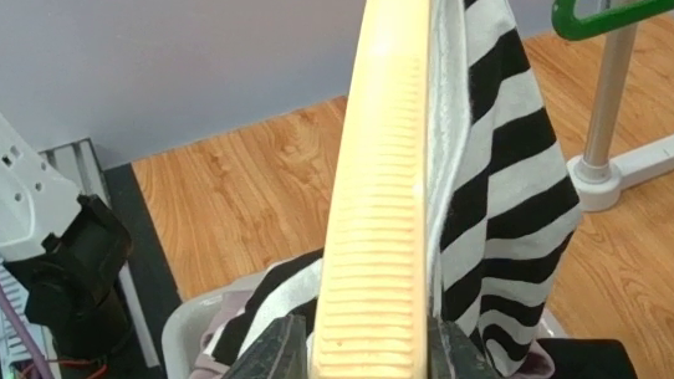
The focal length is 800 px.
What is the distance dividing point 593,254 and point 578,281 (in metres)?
0.038

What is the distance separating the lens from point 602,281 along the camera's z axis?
0.717 meters

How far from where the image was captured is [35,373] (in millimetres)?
687

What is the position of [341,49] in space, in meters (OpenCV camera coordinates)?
(0.007, -0.171, 0.998)

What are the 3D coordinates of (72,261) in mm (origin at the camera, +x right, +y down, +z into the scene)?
(-196, 54, 599)

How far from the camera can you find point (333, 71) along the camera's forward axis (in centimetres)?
101.2

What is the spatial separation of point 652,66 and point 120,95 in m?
0.627

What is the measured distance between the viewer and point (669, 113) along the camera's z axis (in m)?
0.891

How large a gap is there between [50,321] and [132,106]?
1.214ft

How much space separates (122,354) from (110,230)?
122 millimetres

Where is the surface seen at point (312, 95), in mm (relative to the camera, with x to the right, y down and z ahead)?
(-29, -117, 1019)

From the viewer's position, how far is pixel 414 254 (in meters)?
0.136

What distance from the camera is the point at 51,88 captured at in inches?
35.13

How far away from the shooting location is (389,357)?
0.125m

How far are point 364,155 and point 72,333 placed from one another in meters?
0.560

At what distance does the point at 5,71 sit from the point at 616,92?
61.7cm

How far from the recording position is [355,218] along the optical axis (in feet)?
0.469

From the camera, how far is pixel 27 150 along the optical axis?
58.9cm
